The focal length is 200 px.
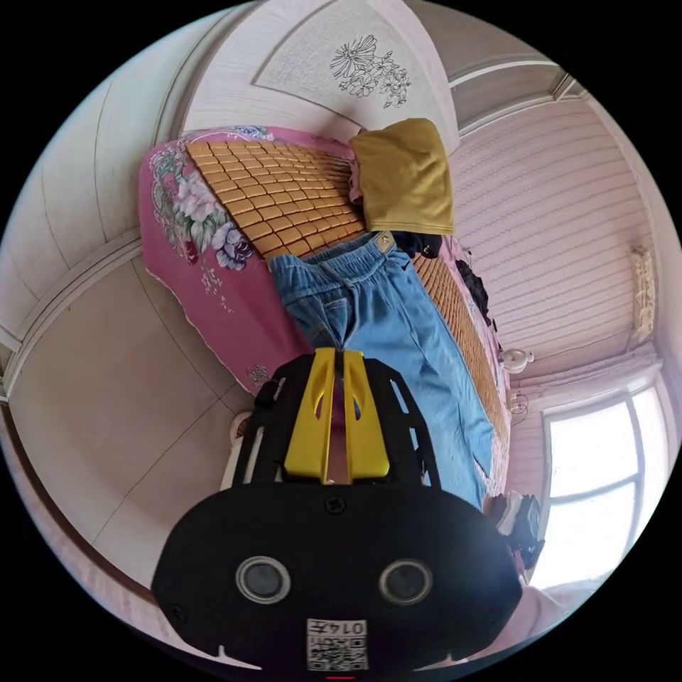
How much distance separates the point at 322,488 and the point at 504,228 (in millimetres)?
2522

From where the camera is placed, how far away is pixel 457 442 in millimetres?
513

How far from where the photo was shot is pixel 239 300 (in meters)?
0.278

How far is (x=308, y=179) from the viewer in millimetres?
365

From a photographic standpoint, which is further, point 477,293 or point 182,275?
point 477,293

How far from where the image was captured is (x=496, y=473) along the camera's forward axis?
2.981 ft

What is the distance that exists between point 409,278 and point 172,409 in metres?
0.854

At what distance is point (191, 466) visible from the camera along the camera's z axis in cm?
50.9

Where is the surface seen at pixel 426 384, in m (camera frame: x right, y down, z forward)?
(0.176, 0.079, 0.403)

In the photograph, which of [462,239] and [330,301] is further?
[462,239]

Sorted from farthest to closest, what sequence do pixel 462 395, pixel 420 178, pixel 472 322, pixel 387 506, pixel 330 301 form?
pixel 472 322 → pixel 462 395 → pixel 420 178 → pixel 330 301 → pixel 387 506

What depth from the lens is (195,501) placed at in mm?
466

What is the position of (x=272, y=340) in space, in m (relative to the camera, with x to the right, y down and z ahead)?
(-0.109, -0.011, 0.296)

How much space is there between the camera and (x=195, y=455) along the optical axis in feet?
1.749

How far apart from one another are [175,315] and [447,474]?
3.413 ft

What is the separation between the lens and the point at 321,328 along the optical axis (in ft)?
0.801

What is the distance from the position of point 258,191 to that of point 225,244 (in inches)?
4.96

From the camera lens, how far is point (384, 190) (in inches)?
15.50

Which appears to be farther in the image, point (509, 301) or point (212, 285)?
point (509, 301)

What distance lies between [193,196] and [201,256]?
4.23 inches

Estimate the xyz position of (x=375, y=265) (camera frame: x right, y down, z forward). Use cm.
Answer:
(5.9, -15.4, 35.7)

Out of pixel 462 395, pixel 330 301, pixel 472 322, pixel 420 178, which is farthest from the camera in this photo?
pixel 472 322

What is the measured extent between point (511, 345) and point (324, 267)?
2.866 m
